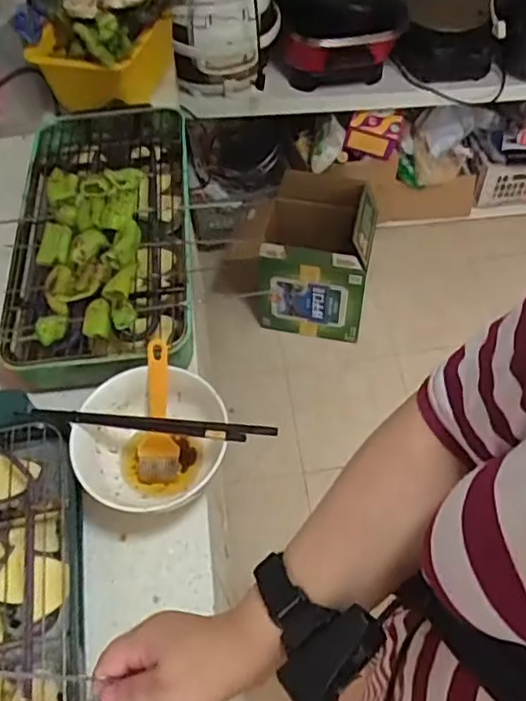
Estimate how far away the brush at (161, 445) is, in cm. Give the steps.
Opposite edges: (158, 336), (158, 483)
Actual size across the view ≈ 15.6 cm
Size in the image = 483 - 336 = 147 px
Focal length ≈ 610 px
Distance = focal length · actual size / size in the image = 610 · 15.6 / 147 = 64.7 cm
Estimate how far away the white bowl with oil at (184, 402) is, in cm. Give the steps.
Opposite edges: (68, 442), (227, 442)
Actual size across the view ≈ 16.2 cm
Size in the image = 227 - 68 = 159 px
Distance = focal length · actual size / size in the image = 610 · 16.2 / 159 = 62.2 cm
